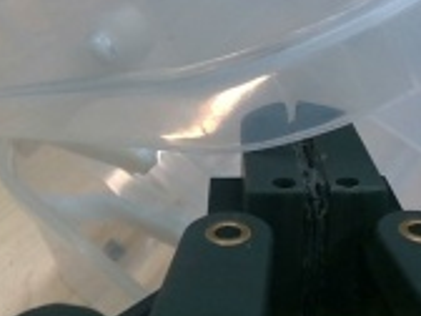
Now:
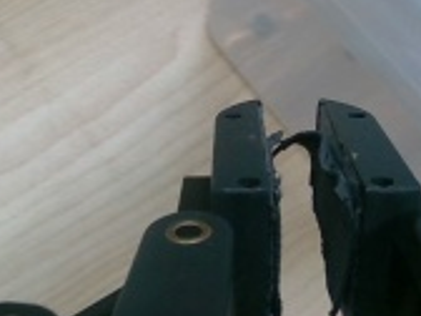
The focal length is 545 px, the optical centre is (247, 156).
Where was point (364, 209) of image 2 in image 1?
on the gripper
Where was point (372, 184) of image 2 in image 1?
on the gripper
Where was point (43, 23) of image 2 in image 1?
out of view
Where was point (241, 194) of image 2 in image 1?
on the gripper
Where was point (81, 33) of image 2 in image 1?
out of view
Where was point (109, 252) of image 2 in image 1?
out of view
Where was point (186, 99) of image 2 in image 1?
out of view
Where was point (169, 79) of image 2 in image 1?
out of view
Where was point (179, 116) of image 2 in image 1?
out of view
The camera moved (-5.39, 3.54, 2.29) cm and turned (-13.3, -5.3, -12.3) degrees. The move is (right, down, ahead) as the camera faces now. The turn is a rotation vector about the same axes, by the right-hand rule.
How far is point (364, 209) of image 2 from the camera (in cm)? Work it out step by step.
Same point in image 1: it moves with the camera, so can't triangulate
Estimated depth ≈ 8.3 cm
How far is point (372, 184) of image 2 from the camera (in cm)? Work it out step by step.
Same point in image 1: it moves with the camera, so can't triangulate
Estimated depth ≈ 8.5 cm
